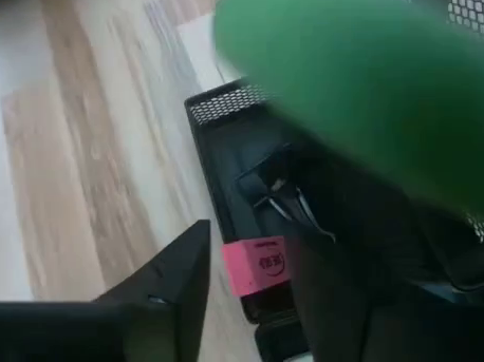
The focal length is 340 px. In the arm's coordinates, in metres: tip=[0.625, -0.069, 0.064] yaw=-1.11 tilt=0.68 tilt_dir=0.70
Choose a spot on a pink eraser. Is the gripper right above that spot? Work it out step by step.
Pink eraser: pixel (260, 266)
Where the gripper would land: (256, 242)
Error right in the picture ≈ 0.001 m
Error up in the picture ≈ -0.009 m
Picture right, in the arm's axes = (cos(yaw), sin(yaw)) = (cos(-1.11), sin(-1.11)) = (0.445, -0.896)
Picture up, in the arm's axes = (-sin(yaw), cos(yaw)) = (0.896, 0.445)
Move = error right × picture right + error up × picture up = 0.001 × (0.445, -0.896) + (-0.009) × (0.896, 0.445) = (-0.008, -0.005) m
New position = tip + move = (0.625, -0.069) + (-0.008, -0.005) = (0.617, -0.074) m
Length of the move = √((-0.008)² + (-0.005)²) = 0.009 m
Lined up (within 0.02 m)? 0.009 < 0.02, so yes
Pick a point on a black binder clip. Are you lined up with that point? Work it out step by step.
Black binder clip: pixel (284, 197)
Where the gripper would land: (256, 242)
Error right in the picture ≈ 0.013 m
Error up in the picture ≈ 0.024 m
Picture right, in the arm's axes = (cos(yaw), sin(yaw)) = (cos(-1.11), sin(-1.11)) = (0.445, -0.896)
Picture up, in the arm's axes = (-sin(yaw), cos(yaw)) = (0.896, 0.445)
Move = error right × picture right + error up × picture up = 0.013 × (0.445, -0.896) + 0.024 × (0.896, 0.445) = (0.027, -0.001) m
New position = tip + move = (0.625, -0.069) + (0.027, -0.001) = (0.652, -0.070) m
Length of the move = √(0.027² + (-0.001)²) = 0.027 m
Lined up (within 0.02 m)? 0.027 ≥ 0.02, so no
